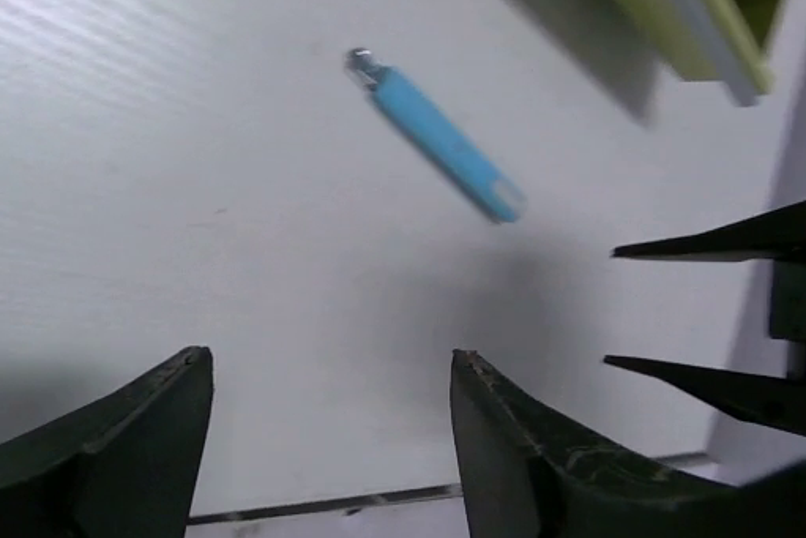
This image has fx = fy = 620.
The distance from the fingertips to the stick is 19.0 centimeters.
